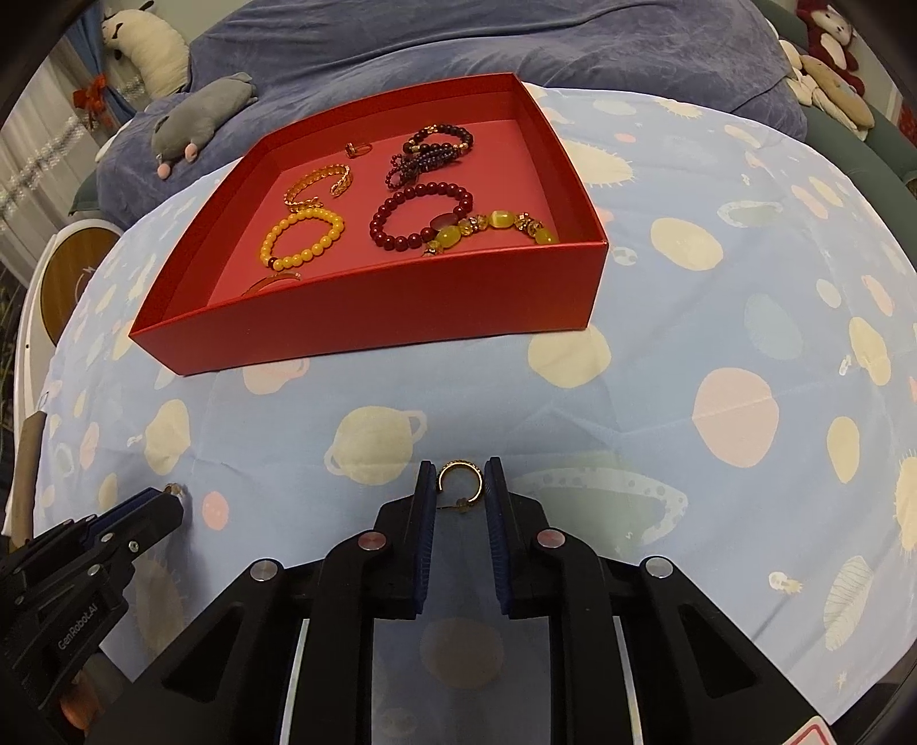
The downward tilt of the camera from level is 60°.
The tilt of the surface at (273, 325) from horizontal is 89°.
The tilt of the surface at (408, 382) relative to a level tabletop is 0°.
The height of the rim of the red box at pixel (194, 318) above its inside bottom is 5 cm.
